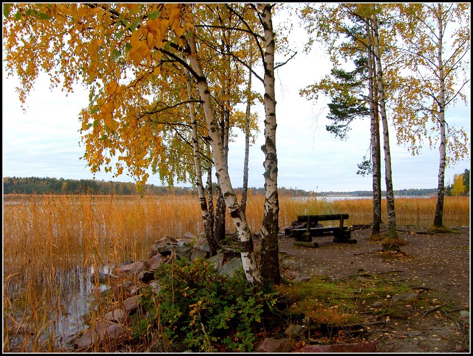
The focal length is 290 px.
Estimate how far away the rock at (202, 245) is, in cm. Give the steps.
Endpoints: (193, 247), (209, 247)
True size ≈ 33.1 cm
Size in pixels = 209 − 193 = 16 px
Distance from the camera = focal length × true size ÷ size in pixels = 290 × 33.1 ÷ 16 = 599.9 cm
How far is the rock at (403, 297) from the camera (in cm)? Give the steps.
Endpoints: (392, 297), (418, 297)
True size ≈ 30.0 cm
Size in pixels = 418 − 392 = 26 px
Distance from the camera = focal length × true size ÷ size in pixels = 290 × 30.0 ÷ 26 = 334.6 cm
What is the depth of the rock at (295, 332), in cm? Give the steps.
Endpoints: (284, 331), (303, 331)
True size ≈ 17.6 cm
Size in pixels = 303 − 284 = 19 px
Distance from the camera = focal length × true size ÷ size in pixels = 290 × 17.6 ÷ 19 = 268.6 cm
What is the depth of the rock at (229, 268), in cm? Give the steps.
Endpoints: (219, 273), (241, 261)
True size ≈ 37.0 cm
Size in pixels = √((241 − 219)² + (273 − 261)²) = 25 px
Distance from the camera = focal length × true size ÷ size in pixels = 290 × 37.0 ÷ 25 = 429.2 cm
